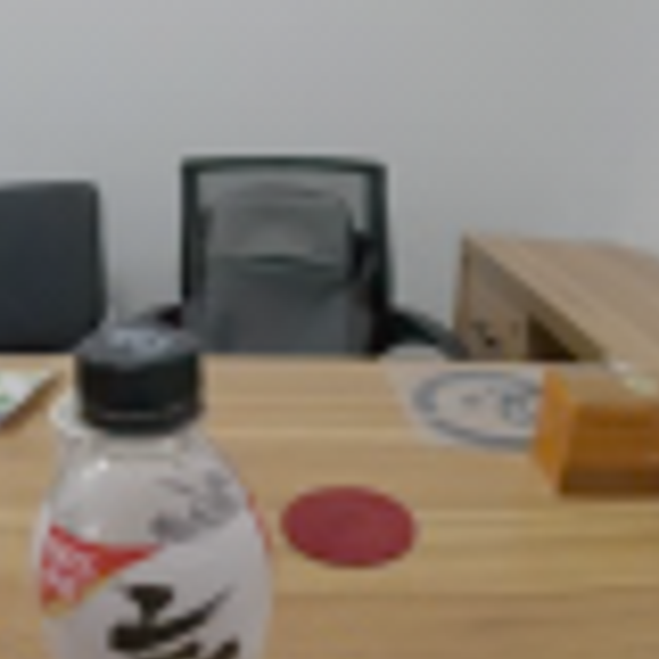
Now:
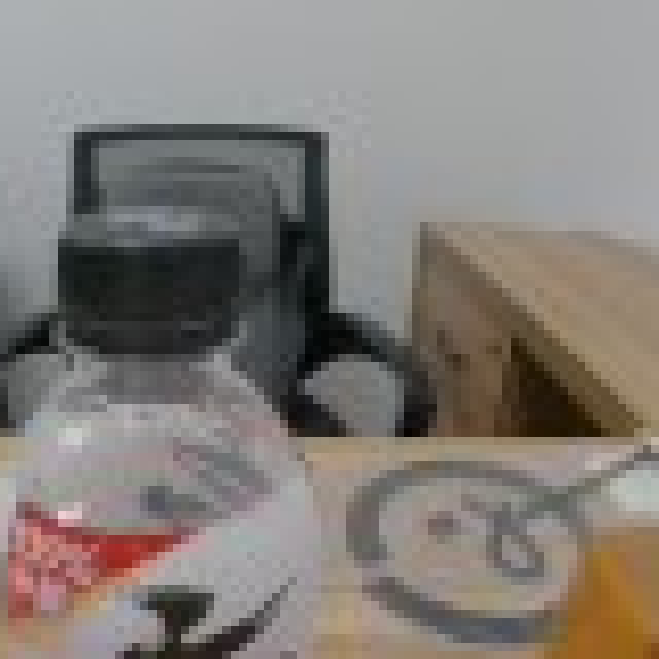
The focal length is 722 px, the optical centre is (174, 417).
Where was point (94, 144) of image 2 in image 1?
[198, 172]
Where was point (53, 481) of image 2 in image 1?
moved
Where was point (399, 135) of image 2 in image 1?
[444, 164]
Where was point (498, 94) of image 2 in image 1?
[527, 128]
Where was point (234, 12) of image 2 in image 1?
[305, 60]
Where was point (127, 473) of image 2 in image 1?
moved
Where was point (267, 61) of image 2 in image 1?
[333, 102]
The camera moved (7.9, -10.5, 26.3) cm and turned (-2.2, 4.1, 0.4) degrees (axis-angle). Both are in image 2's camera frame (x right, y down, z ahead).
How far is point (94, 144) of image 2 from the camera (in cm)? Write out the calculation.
Same point in image 1: (198, 172)
Lens distortion: too large to triangulate
Depth ≈ 113.2 cm
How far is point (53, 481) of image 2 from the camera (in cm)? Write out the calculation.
Same point in image 1: it moved, so can't triangulate
Depth ≈ 11.7 cm
